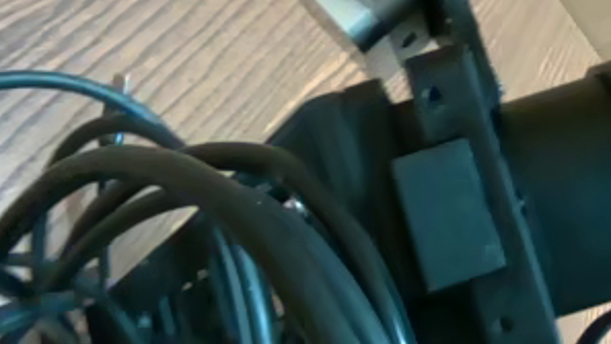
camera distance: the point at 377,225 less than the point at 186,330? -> Yes.
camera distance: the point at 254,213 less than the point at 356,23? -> Yes.
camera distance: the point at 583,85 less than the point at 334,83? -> Yes.
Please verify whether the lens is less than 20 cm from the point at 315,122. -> Yes.
